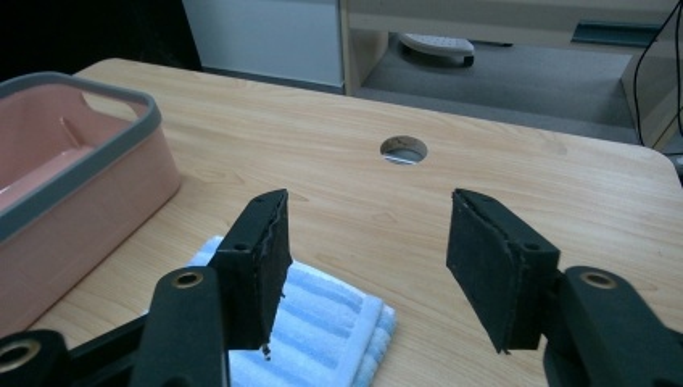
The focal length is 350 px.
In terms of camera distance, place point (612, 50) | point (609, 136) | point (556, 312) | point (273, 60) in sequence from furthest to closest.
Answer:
point (273, 60)
point (609, 136)
point (612, 50)
point (556, 312)

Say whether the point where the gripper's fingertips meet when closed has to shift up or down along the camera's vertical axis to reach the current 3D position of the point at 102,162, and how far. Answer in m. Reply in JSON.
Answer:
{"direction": "up", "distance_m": 0.029}

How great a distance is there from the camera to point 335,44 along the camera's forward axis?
140.1 cm

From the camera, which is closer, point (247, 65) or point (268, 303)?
point (268, 303)

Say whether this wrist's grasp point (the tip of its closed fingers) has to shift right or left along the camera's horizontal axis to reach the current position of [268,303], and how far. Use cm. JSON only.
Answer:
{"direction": "left", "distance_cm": 2.5}

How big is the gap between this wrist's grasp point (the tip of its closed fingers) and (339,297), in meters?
0.133

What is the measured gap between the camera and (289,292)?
0.240m

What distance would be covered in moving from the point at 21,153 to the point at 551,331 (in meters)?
0.481

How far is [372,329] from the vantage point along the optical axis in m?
0.216

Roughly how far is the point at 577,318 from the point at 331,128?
366 mm

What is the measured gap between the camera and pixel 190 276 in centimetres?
6.8

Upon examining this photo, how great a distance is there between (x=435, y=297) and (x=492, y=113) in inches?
53.40

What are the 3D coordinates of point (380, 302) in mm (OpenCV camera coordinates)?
(26, 71, 228)

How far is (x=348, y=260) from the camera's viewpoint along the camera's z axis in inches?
10.88

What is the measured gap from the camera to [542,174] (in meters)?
0.332

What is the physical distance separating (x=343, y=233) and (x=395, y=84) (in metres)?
1.472

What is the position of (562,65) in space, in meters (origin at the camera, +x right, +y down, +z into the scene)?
(1.077, -0.619, 1.685)

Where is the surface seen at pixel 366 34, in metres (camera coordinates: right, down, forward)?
(0.114, -0.704, 1.553)

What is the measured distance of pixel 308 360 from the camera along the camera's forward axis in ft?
0.691

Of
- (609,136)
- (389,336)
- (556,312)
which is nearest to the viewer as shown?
(556,312)

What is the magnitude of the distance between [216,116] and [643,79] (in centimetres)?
155.2

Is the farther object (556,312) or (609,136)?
(609,136)

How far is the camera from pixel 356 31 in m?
1.451

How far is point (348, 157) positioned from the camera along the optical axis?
1.209 feet

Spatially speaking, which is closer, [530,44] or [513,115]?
[530,44]

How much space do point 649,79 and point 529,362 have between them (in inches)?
59.40

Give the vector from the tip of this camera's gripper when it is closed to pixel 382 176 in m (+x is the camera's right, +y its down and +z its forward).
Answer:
(0.032, -0.023, 0.231)
